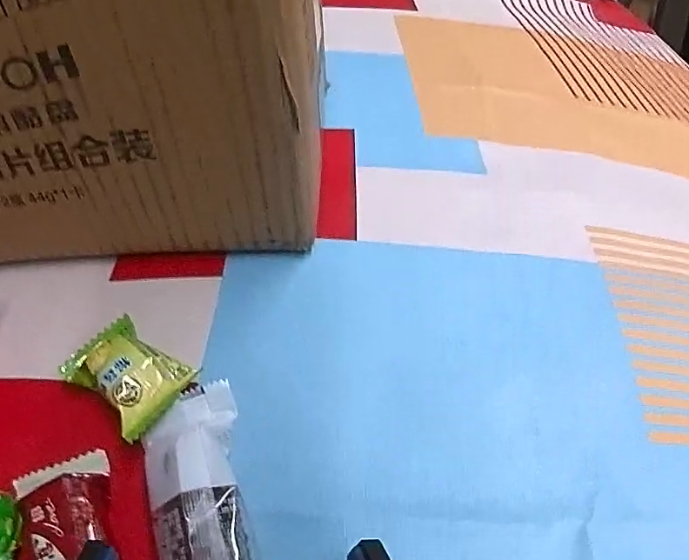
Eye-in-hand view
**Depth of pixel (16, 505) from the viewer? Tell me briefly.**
Estimated at 121 millimeters.

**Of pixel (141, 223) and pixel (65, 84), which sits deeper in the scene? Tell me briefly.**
Looks like pixel (141, 223).

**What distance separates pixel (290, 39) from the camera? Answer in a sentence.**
I'd estimate 139 millimeters.

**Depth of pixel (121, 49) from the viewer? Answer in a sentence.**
It's 133 millimeters away.

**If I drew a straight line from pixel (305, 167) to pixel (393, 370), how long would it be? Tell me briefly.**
Estimated: 70 millimeters.

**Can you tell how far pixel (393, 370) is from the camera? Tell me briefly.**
Roughly 167 millimeters.

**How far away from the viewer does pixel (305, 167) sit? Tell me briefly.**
Maybe 171 millimeters.

